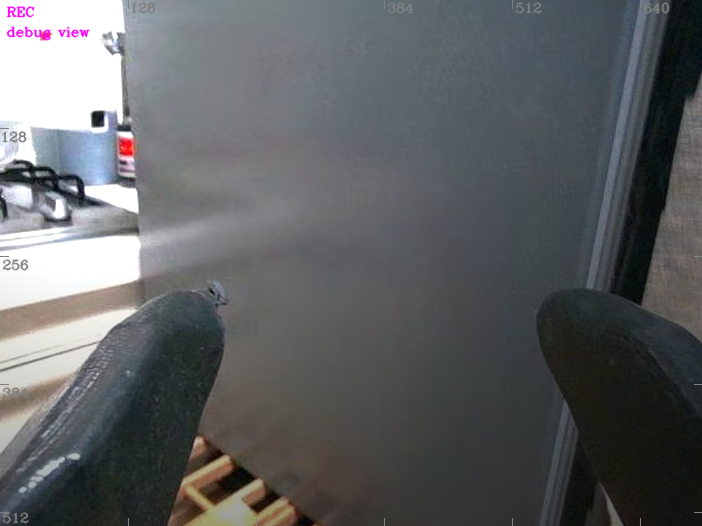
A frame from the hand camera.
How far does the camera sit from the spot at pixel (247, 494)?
0.448 m
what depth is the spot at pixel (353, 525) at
0.384 m
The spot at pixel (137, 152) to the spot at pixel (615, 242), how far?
0.436 m
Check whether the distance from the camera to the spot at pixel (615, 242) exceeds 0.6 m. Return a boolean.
false
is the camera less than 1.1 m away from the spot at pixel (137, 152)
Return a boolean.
true
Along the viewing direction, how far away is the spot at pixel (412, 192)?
0.284 m
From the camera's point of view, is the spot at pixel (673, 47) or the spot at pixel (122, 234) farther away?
the spot at pixel (122, 234)
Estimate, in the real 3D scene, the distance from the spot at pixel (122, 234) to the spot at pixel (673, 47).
0.567 m
